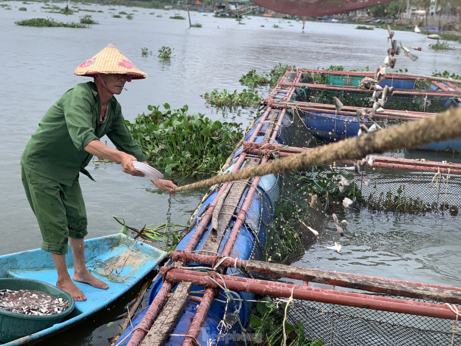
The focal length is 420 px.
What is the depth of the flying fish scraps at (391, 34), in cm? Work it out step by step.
Opposite edges: (387, 25), (388, 42)
True size ≈ 9.5 cm
Apparent size = √((388 - 387)² + (42 - 25)²) = 17 px
Depth = focal length × true size / apparent size = 420 × 9.5 / 17 = 234.7 cm
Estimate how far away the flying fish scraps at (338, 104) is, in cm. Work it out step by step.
Opposite edges: (335, 96), (338, 111)
True size ≈ 10.1 cm
Apparent size = √((338 - 335)² + (111 - 96)²) = 15 px
Depth = focal length × true size / apparent size = 420 × 10.1 / 15 = 282.8 cm
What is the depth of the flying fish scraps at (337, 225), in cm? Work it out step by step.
Opposite edges: (332, 214), (342, 236)
True size ≈ 15.2 cm
Apparent size = √((342 - 332)² + (236 - 214)²) = 24 px
Depth = focal length × true size / apparent size = 420 × 15.2 / 24 = 266.0 cm
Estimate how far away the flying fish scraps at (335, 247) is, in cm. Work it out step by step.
Opposite edges: (325, 246), (340, 251)
True size ≈ 8.6 cm
Apparent size = √((340 - 325)² + (251 - 246)²) = 16 px
Depth = focal length × true size / apparent size = 420 × 8.6 / 16 = 225.8 cm
